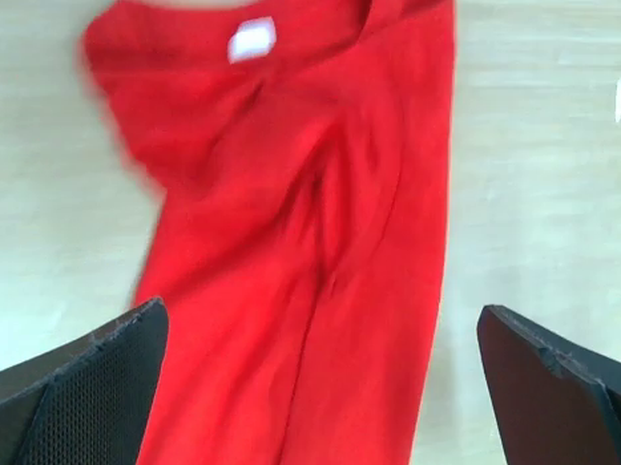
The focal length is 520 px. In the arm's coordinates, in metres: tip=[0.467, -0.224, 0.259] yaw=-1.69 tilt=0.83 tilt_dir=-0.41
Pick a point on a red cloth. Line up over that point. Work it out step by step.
Red cloth: pixel (298, 158)
Where the gripper would land: (231, 243)
Error right in the picture ≈ 0.048 m
Error up in the picture ≈ 0.060 m
Picture right, in the arm's axes = (cos(yaw), sin(yaw)) = (cos(-1.69), sin(-1.69)) = (-0.119, -0.993)
Picture up, in the arm's axes = (-sin(yaw), cos(yaw)) = (0.993, -0.119)
Move = error right × picture right + error up × picture up = 0.048 × (-0.119, -0.993) + 0.060 × (0.993, -0.119) = (0.054, -0.055) m
Target = tip + move = (0.467, -0.224) + (0.054, -0.055) = (0.521, -0.279) m
Distance to move = √(0.054² + (-0.055)²) = 0.077 m
Lined up before moving (within 0.02 m)? 0.077 ≥ 0.02, so no
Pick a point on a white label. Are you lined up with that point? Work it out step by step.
White label: pixel (253, 39)
Where the gripper would land: (231, 243)
Error right in the picture ≈ 0.016 m
Error up in the picture ≈ 0.142 m
Picture right, in the arm's axes = (cos(yaw), sin(yaw)) = (cos(-1.69), sin(-1.69)) = (-0.119, -0.993)
Picture up, in the arm's axes = (-sin(yaw), cos(yaw)) = (0.993, -0.119)
Move = error right × picture right + error up × picture up = 0.016 × (-0.119, -0.993) + 0.142 × (0.993, -0.119) = (0.139, -0.033) m
Target = tip + move = (0.467, -0.224) + (0.139, -0.033) = (0.606, -0.257) m
Distance to move = √(0.139² + (-0.033)²) = 0.143 m
Lined up (within 0.02 m)? 0.143 ≥ 0.02, so no
